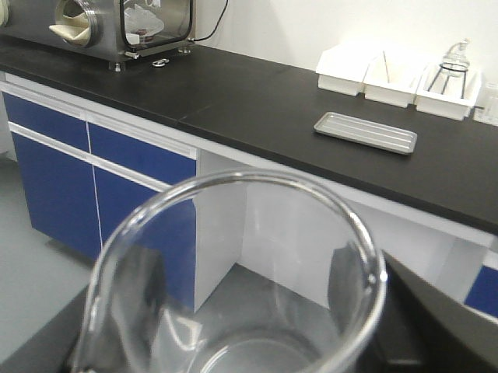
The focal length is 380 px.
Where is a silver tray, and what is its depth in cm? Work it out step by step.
Position in the image: (356, 130)
Opposite edges: (318, 120), (414, 145)
Size in pixels = √((414 − 318)² + (145 − 120)²) = 99 px
Physical size ≈ 24.0 cm
Distance from the camera = focal length × physical size / size in pixels = 380 × 24.0 / 99 = 92.1 cm
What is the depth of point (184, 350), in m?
0.114
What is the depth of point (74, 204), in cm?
135.1
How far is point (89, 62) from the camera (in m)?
1.294
